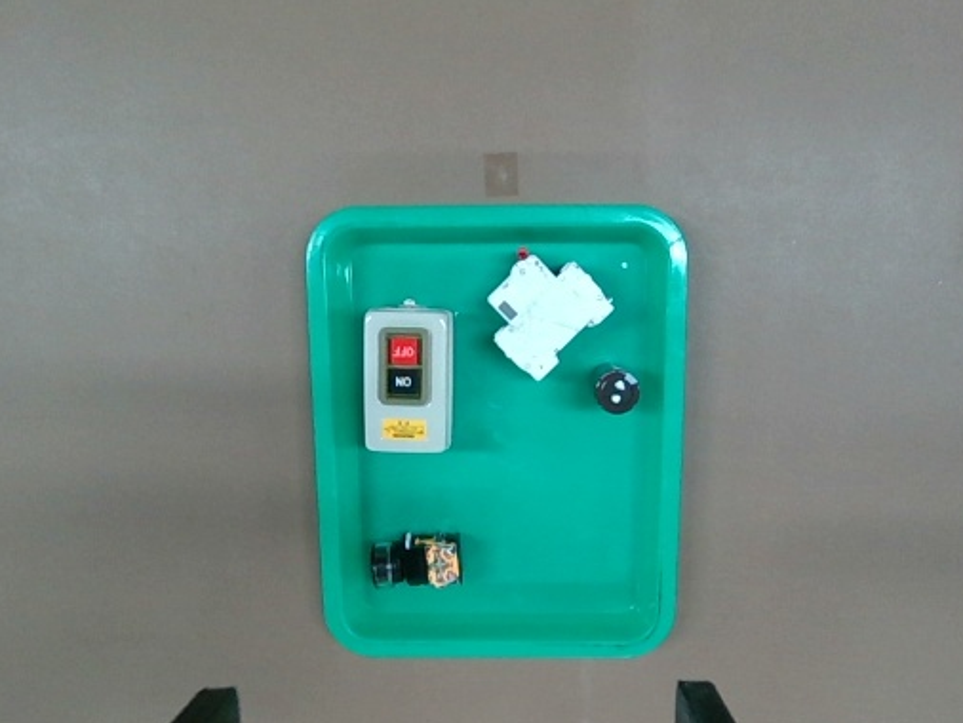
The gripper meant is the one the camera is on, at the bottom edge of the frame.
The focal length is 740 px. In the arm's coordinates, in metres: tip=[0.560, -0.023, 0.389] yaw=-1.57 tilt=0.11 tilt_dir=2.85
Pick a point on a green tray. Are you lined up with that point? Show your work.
Green tray: at (335, 527)
Where the gripper would land: (510, 402)
Offset right in the picture ≈ -0.129 m
Offset up in the picture ≈ -0.086 m
Picture right, in the arm's axes = (cos(yaw), sin(yaw)) = (cos(-1.57), sin(-1.57)) = (0.001, -1.000)
Picture up, in the arm's axes = (-sin(yaw), cos(yaw)) = (1.000, 0.001)
Move = offset right × picture right + offset up × picture up = -0.129 × (0.001, -1.000) + (-0.086) × (1.000, 0.001) = (-0.086, 0.129) m
Target = tip + move = (0.560, -0.023) + (-0.086, 0.129) = (0.474, 0.106) m
Distance to move = √((-0.086)² + 0.129²) = 0.155 m
Lined up (within 0.02 m)? 0.155 ≥ 0.02, so no
